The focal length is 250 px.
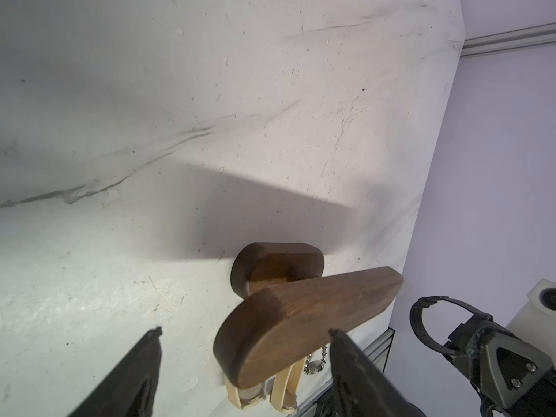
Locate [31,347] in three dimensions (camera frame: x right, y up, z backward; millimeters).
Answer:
(-127, -67, -112)

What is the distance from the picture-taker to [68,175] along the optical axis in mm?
110

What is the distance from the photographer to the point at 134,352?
7.5 cm

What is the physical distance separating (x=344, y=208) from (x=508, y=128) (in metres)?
0.556

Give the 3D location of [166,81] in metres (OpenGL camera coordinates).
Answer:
(-0.066, 0.070, -0.137)

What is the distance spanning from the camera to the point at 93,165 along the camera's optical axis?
117 mm

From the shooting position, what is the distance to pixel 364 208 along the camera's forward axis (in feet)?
1.330

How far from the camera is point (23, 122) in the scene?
94 millimetres

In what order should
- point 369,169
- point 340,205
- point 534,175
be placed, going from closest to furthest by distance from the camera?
point 340,205 → point 369,169 → point 534,175

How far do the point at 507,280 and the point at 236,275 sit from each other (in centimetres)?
69.4

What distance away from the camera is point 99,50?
110mm

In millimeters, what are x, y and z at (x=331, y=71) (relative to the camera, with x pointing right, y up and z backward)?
(53, 132, -260)

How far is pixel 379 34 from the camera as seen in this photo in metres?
0.321

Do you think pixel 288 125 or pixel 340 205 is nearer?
pixel 288 125

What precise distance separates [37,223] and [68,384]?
92mm

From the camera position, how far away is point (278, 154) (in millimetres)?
224

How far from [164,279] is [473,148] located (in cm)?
77.9

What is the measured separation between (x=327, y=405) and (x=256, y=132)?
460 millimetres

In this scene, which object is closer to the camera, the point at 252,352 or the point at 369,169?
the point at 252,352

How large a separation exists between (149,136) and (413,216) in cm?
66.3

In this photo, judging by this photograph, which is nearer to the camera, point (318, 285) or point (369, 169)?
point (318, 285)

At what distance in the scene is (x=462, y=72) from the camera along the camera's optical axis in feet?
2.280

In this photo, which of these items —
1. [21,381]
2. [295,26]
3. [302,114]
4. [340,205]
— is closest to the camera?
[21,381]
